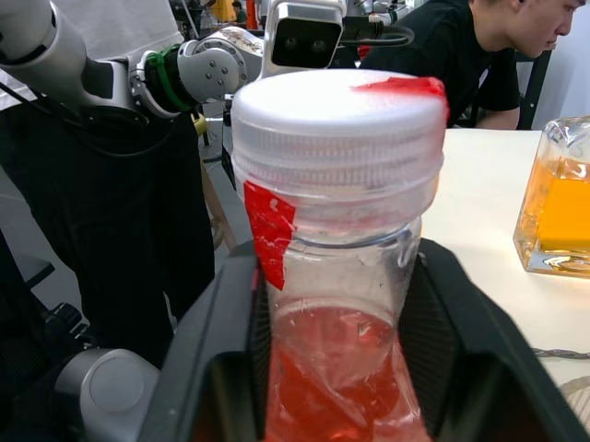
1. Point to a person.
(479, 55)
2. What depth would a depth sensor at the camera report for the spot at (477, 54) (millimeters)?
912
